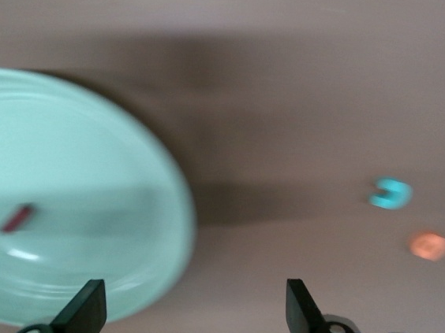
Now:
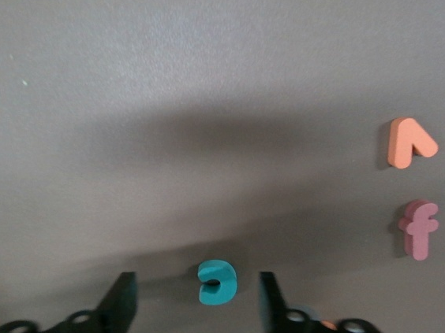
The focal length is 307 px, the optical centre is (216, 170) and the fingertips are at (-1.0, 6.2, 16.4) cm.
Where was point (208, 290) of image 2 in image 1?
[383, 196]
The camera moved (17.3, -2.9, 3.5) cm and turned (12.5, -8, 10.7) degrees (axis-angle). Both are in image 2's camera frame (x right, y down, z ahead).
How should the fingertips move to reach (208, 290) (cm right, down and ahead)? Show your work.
Same point in image 1: (383, 196)
Lens distortion: small
With the camera's turn undone = (383, 196) rotated by (-12.5, 8, -10.7) degrees = (460, 231)
Disparity in x = 460 - 208 = 252 px
Pixels from centre = 460 - 216 = 244 px
Depth = (focal length * move right - pixels from centre * move ahead) / disparity = (307 * 17.3 - 244 * 3.5) / 252 = (5311.1 - 854) / 252 = 4457.1 / 252 = 17.7 cm
Right of the camera = (x - centre x) * depth / focal length = (208 - 216) * 17.7 / 307 = -0.5 cm
Down from the camera = (y - centre y) * depth / focal length = (290 - 170) * 17.7 / 307 = 6.9 cm
Offset = (right, down, depth) - fingertips = (-0.5, 6.9, 17.7) - (-1.0, 6.2, 16.4) = (0.5, 0.7, 1.3) cm
Is that point where the fingertips would close? maybe
